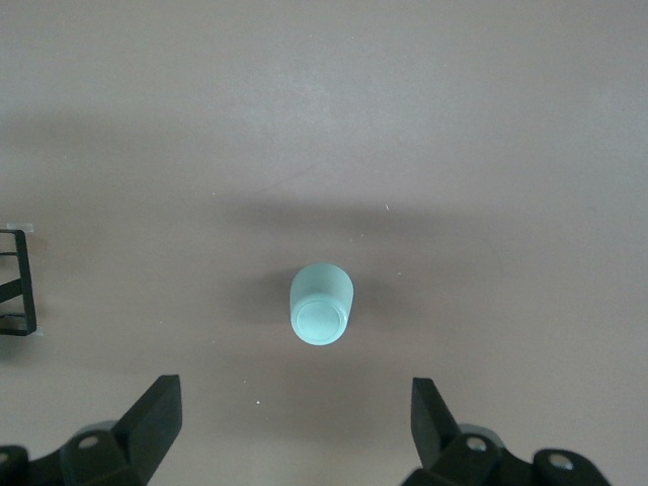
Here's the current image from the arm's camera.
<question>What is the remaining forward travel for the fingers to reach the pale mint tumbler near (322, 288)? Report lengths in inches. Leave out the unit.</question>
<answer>9.4</answer>
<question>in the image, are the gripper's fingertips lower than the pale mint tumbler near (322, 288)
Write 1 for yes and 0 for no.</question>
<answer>1</answer>
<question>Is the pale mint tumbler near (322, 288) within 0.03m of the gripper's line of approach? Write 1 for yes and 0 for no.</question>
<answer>1</answer>
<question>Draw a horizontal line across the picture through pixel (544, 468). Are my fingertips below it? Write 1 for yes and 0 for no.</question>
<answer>0</answer>
